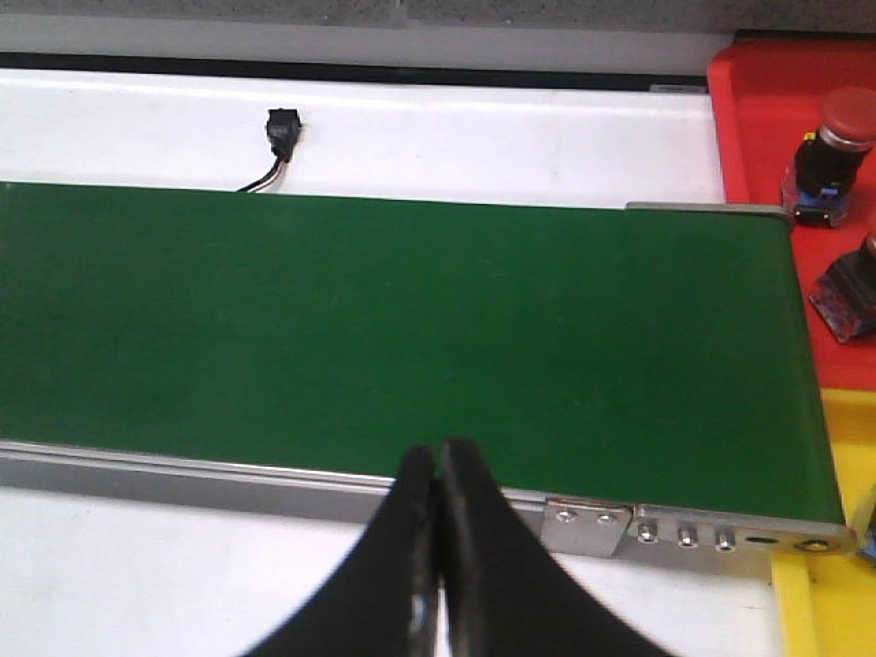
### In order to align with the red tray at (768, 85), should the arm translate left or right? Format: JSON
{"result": "right"}

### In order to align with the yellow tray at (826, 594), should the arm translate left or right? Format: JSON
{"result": "right"}

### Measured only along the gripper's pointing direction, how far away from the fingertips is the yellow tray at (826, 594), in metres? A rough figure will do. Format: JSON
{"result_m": 0.14}

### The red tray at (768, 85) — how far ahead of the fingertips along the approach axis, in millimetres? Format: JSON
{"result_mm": 388}

